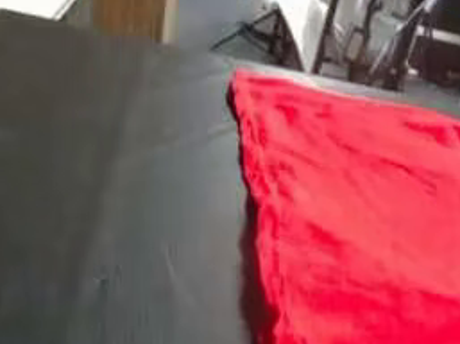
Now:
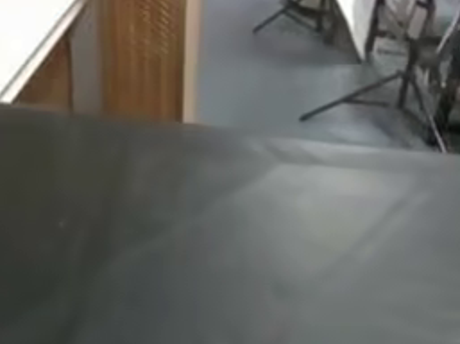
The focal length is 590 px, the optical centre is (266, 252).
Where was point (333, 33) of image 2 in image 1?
[284, 55]
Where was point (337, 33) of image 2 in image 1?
[287, 55]
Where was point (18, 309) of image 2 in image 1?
[93, 101]
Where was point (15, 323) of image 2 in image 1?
[92, 106]
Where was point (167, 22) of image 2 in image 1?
[149, 6]
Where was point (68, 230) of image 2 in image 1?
[113, 78]
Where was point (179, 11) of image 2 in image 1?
out of view
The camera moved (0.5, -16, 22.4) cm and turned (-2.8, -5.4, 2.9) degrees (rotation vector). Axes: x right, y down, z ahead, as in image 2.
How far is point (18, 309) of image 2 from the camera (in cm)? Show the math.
Match in image 1: (93, 101)
Lens distortion: small
Corrected for the turn = (93, 101) rotated by (2.8, 5.4, -2.9) degrees = (142, 81)
Shift in y = 81 − 309 = -228 px
Pixels from centre = 81 − 252 = -171 px
Depth = (focal length × move down − pixels from centre × move ahead) / shift = (590 × (-16) − (-171) × 22.4) / (-228) = (-9440 − (-3830.4)) / (-228) = -5609.6 / (-228) = 24.6 cm
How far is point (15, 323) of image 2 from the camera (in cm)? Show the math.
Match in image 1: (92, 106)
Lens distortion: small
Corrected for the turn = (92, 106) rotated by (2.8, 5.4, -2.9) degrees = (141, 86)
Shift in y = 86 − 323 = -237 px
Pixels from centre = 86 − 252 = -166 px
Depth = (focal length × move down − pixels from centre × move ahead) / shift = (590 × (-16) − (-166) × 22.4) / (-237) = (-9440 − (-3718.4)) / (-237) = -5721.6 / (-237) = 24.1 cm
